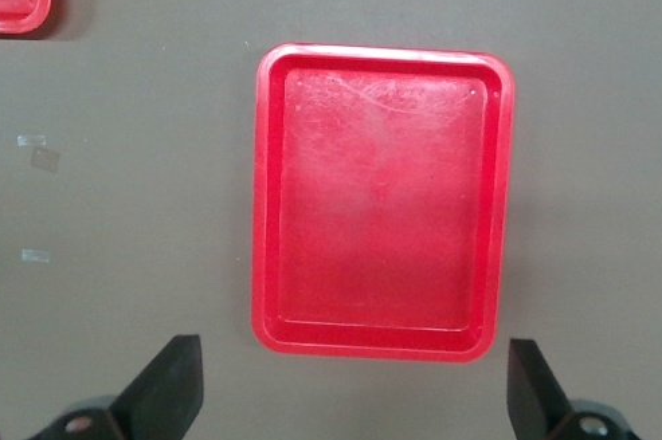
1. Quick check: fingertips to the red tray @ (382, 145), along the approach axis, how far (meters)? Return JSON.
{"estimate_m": 0.41}
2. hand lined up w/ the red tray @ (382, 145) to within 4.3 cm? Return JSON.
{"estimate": true}
